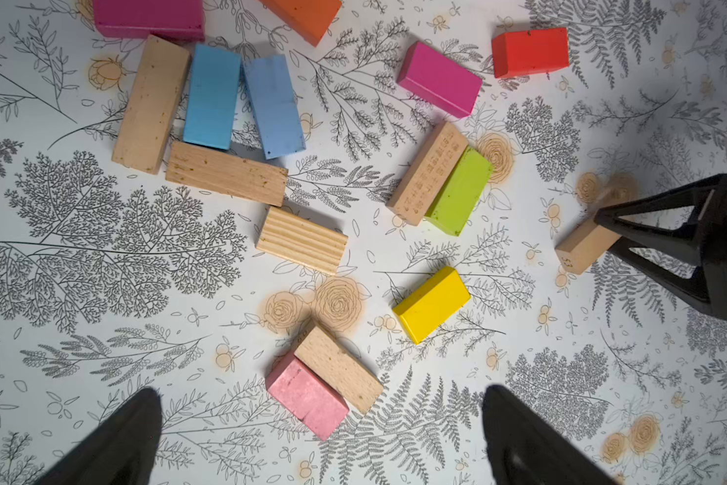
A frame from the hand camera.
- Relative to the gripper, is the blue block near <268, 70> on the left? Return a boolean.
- true
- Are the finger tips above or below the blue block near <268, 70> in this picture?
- below
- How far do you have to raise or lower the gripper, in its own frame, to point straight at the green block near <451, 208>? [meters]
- down by 0.023 m
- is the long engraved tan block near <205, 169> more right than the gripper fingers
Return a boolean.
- false
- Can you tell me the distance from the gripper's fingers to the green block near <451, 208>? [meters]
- 0.196 m
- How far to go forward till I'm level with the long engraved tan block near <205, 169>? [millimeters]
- 138 mm
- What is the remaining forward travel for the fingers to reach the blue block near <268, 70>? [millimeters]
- 169 mm
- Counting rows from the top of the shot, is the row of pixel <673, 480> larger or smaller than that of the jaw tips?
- larger
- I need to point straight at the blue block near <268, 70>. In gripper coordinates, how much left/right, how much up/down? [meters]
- left by 0.032 m, then up by 0.068 m
